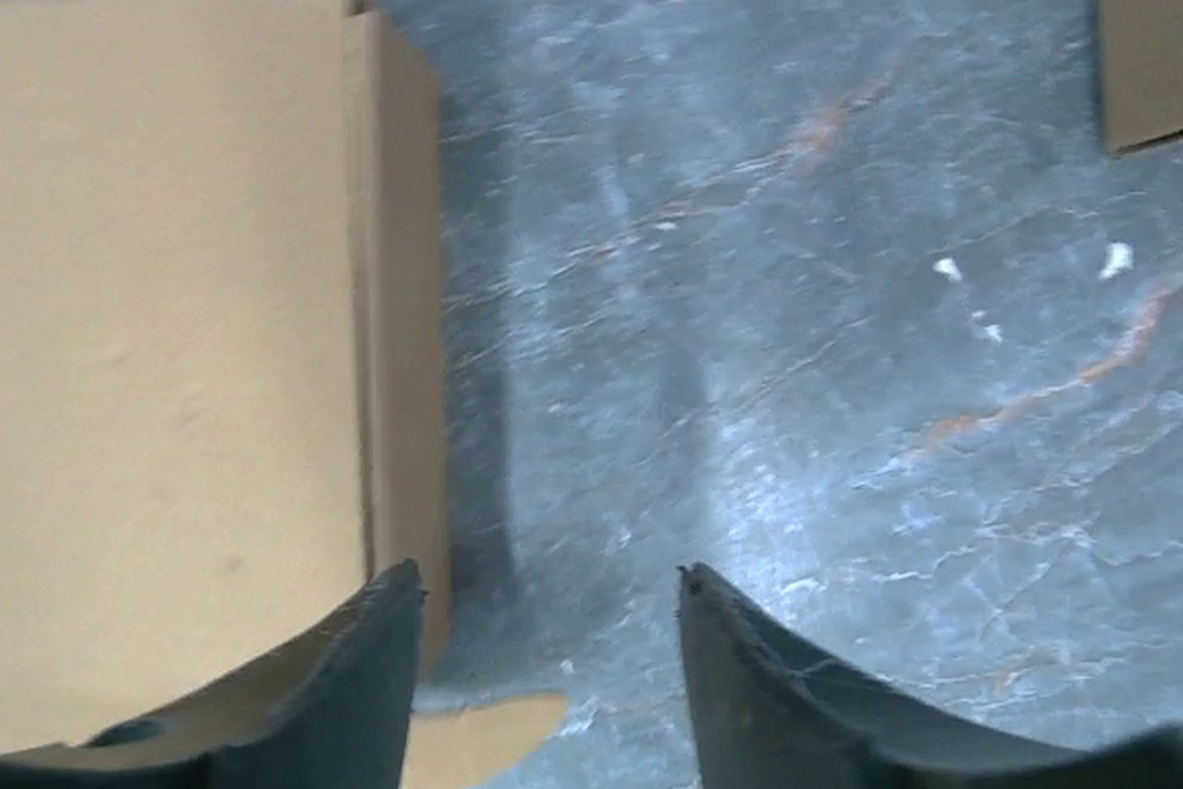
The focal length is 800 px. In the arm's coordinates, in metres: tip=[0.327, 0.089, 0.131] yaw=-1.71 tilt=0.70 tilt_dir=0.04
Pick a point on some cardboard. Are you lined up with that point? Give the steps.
Cardboard: at (156, 471)
Where the gripper would land, going straight down: (601, 471)
Gap right in the picture ≈ -0.116 m
Gap up in the picture ≈ 0.009 m
Picture right, in the arm's axes = (cos(yaw), sin(yaw)) = (cos(-1.71), sin(-1.71)) = (-0.139, -0.990)
Picture up, in the arm's axes = (-sin(yaw), cos(yaw)) = (0.990, -0.139)
Move = gap right * picture right + gap up * picture up = -0.116 * (-0.139, -0.990) + 0.009 * (0.990, -0.139) = (0.025, 0.114) m
Goal = tip + move = (0.327, 0.089) + (0.025, 0.114) = (0.352, 0.203) m
Length of the move = sqrt(0.025^2 + 0.114^2) = 0.117 m
Lined up (within 0.02 m)? 0.117 >= 0.02, so no
